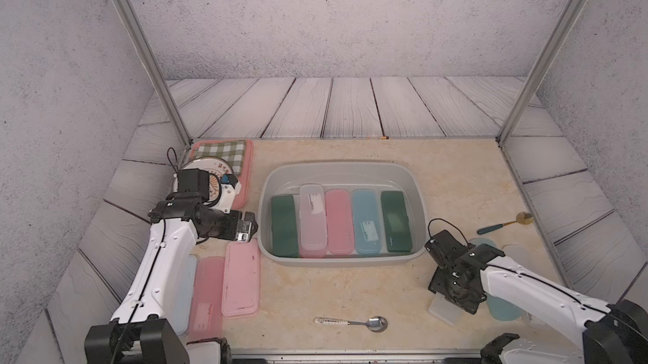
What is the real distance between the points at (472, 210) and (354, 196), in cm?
36.7
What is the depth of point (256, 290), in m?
0.86
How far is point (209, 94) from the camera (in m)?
1.13
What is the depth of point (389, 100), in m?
1.15
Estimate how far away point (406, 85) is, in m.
1.10
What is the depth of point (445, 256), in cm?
68.6
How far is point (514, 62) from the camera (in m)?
1.03
